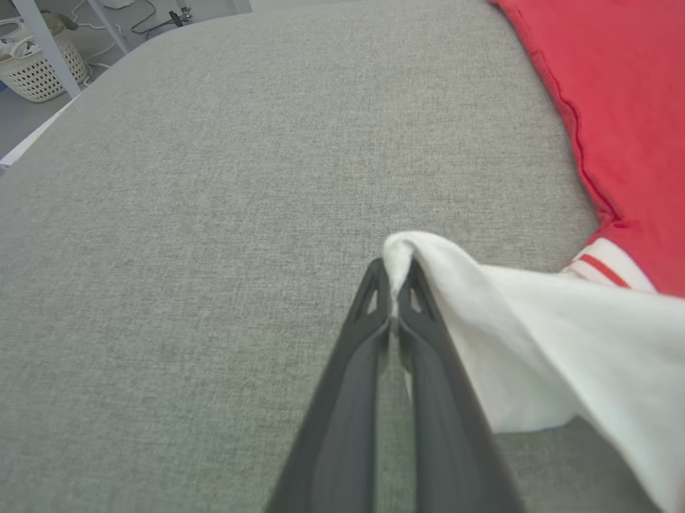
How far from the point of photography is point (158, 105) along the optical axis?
24.4 centimetres

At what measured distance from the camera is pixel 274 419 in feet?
0.398

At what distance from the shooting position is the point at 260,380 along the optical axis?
12.9 centimetres

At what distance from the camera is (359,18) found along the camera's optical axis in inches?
10.60

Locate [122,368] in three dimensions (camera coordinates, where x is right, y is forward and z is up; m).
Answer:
(-0.084, 0.141, -0.043)

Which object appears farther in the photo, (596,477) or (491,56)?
(491,56)

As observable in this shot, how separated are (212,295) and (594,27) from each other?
279 millimetres

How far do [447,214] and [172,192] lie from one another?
5.50 inches

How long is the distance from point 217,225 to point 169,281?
3.2cm

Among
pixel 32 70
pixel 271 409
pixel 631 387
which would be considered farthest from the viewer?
pixel 32 70

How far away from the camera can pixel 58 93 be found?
1.057 m

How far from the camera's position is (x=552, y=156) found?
15.2 centimetres

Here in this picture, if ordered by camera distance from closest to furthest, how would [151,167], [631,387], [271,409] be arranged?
[631,387]
[271,409]
[151,167]

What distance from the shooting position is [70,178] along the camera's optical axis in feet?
0.711

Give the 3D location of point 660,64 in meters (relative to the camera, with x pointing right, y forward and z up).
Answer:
(0.182, 0.172, 0.111)

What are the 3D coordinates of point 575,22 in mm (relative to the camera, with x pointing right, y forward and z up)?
(156, 208, 158)

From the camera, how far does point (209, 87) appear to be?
0.798ft

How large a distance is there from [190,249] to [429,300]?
0.397 feet

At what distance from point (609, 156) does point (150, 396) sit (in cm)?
21.5

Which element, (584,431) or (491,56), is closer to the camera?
(584,431)

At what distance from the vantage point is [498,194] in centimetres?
14.7

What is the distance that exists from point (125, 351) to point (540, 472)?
0.154 metres

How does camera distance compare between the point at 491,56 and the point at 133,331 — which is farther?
the point at 491,56
